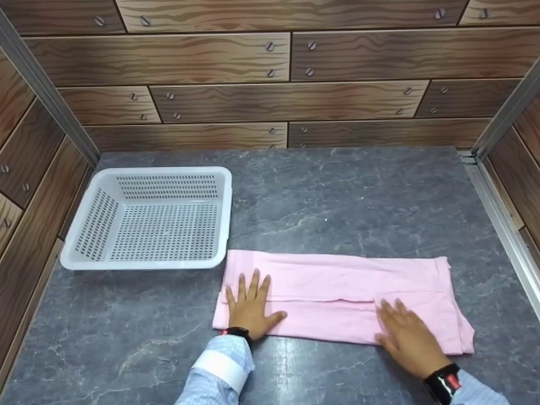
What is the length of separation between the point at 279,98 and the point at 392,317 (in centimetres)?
57.4

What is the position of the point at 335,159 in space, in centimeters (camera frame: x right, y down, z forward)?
(19.6, -12.9, 91.0)

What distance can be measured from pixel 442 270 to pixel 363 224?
8.02 inches

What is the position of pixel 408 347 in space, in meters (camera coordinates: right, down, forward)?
(0.247, 0.259, 0.549)

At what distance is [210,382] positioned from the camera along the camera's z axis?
1.566 feet

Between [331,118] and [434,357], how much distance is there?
603 millimetres

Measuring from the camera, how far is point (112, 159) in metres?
0.933

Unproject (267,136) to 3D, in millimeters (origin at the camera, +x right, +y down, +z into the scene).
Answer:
(-6, -197, 903)

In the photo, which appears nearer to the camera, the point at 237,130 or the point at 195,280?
the point at 195,280

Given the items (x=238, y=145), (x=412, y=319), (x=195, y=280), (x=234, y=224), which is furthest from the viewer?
(x=238, y=145)

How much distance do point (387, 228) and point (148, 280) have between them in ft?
1.965

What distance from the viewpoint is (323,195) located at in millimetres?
839

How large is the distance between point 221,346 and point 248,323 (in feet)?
0.266

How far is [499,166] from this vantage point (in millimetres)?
892

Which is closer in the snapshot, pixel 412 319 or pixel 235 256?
pixel 412 319

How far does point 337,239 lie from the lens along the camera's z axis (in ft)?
2.516

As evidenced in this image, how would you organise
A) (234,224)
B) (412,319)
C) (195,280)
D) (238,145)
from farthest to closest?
(238,145) > (234,224) > (195,280) > (412,319)

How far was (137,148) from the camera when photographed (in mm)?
943

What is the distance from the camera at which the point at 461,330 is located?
628 millimetres

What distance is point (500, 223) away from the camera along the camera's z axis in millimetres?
826

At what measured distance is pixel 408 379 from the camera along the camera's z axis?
60.1 cm

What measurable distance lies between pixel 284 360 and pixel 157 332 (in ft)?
0.895

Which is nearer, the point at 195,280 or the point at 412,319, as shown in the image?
the point at 412,319
